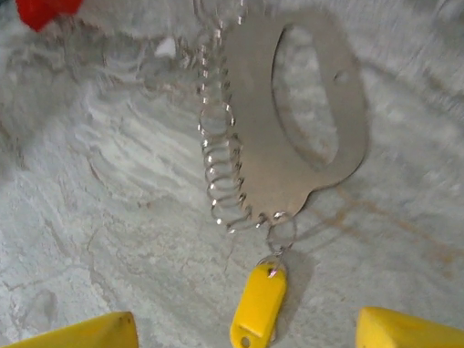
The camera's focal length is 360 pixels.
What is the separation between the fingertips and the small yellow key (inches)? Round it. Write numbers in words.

Four inches

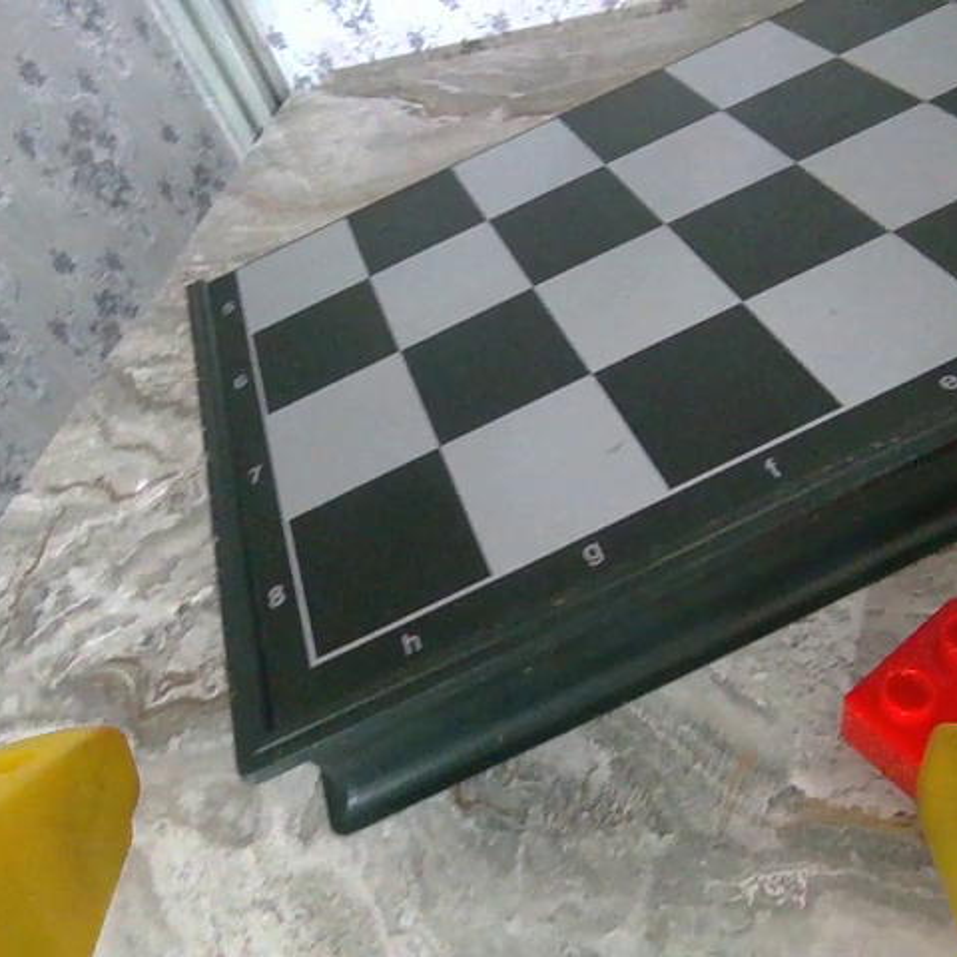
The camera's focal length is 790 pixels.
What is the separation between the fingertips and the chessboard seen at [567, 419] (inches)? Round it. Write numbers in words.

Four inches

